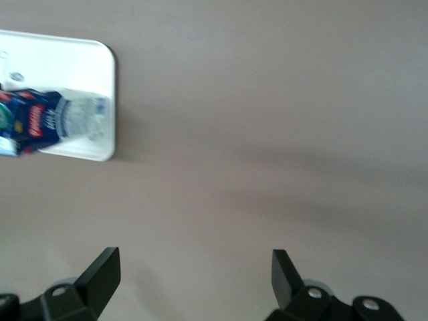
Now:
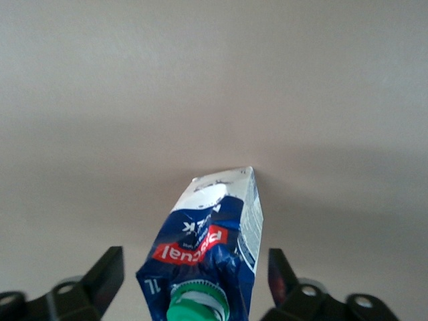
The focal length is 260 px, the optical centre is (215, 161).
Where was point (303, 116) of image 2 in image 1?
[418, 85]
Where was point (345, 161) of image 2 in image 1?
out of view
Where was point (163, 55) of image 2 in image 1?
[326, 36]
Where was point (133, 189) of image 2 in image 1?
[283, 132]
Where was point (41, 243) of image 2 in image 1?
[197, 172]
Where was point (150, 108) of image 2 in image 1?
[308, 74]
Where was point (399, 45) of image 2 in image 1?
out of view
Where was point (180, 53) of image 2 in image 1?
[339, 36]
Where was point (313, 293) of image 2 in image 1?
on the gripper
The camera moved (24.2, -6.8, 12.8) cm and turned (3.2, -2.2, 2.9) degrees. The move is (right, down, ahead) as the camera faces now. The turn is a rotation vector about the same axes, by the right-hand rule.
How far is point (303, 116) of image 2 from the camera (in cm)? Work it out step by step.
In image 1: (418, 85)
Lens distortion: small
With the camera's turn undone = (418, 85) rotated by (-3.2, 2.2, -2.9) degrees = (427, 88)
Shift in x = 427 - 303 = 124 px
Pixels from centre = 427 - 215 = 212 px
Depth = (focal length * move right - pixels from centre * move ahead) / shift = (260 * 24.2 - 212 * 12.8) / 124 = (6292 - 2713.6) / 124 = 3578.4 / 124 = 28.9 cm
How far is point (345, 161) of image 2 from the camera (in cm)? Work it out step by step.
In image 1: out of view, so can't triangulate
Estimated depth ~ 28.7 cm
